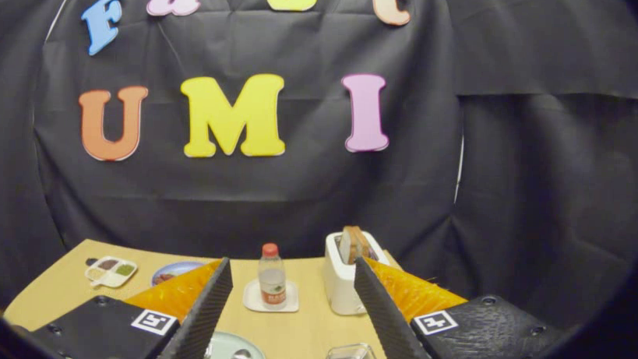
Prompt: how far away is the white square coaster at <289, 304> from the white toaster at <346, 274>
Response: I'd say 20.8 centimeters.

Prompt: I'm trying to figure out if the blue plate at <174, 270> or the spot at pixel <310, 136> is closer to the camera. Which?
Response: Closer: the blue plate at <174, 270>

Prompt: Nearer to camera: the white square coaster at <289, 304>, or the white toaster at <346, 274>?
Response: The white toaster is closer to the camera.

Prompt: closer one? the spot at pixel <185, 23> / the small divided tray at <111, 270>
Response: The small divided tray at <111, 270> is closer.

